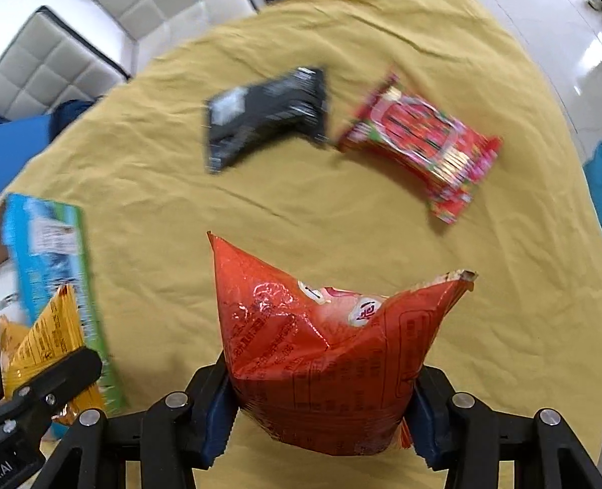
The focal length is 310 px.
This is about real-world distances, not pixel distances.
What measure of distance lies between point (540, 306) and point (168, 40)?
101.9 centimetres

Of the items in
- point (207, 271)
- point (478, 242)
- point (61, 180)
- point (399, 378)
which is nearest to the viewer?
point (399, 378)

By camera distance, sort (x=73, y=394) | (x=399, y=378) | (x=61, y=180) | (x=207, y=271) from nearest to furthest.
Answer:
(x=399, y=378), (x=73, y=394), (x=207, y=271), (x=61, y=180)

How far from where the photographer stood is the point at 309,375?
0.08 metres

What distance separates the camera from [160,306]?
0.27 meters

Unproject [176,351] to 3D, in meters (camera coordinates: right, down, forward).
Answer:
(-0.119, 0.099, 0.263)

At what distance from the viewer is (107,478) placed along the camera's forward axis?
4.8 cm

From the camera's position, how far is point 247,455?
0.773 ft

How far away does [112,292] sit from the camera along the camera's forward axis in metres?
0.29

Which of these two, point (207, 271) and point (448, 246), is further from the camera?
point (207, 271)

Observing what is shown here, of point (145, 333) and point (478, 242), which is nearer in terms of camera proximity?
point (478, 242)

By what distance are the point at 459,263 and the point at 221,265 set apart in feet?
0.59

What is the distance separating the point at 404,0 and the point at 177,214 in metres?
0.31

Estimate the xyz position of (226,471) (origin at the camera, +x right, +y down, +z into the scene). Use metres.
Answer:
(-0.078, 0.222, 0.239)

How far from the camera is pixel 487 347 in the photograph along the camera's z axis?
19.1 centimetres

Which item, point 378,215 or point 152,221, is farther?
point 152,221

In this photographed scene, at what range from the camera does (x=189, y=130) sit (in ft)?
0.91

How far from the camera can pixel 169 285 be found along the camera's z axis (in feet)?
0.89

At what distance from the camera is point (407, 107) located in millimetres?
206

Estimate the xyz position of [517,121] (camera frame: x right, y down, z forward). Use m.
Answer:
(0.174, -0.104, 0.193)

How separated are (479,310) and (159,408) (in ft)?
0.69

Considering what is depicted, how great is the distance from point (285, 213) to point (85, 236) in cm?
24.8

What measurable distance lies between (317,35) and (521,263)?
0.27 m
